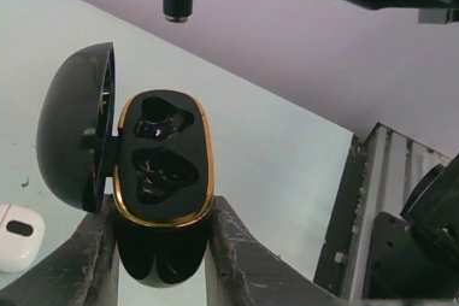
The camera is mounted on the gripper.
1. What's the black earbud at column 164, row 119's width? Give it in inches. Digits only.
0.5
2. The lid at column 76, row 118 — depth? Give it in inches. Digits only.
4.2
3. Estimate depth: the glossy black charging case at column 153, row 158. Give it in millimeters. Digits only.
122
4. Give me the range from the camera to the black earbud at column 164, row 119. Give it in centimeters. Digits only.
13.6
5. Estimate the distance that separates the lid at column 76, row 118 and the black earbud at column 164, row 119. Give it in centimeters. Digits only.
3.4
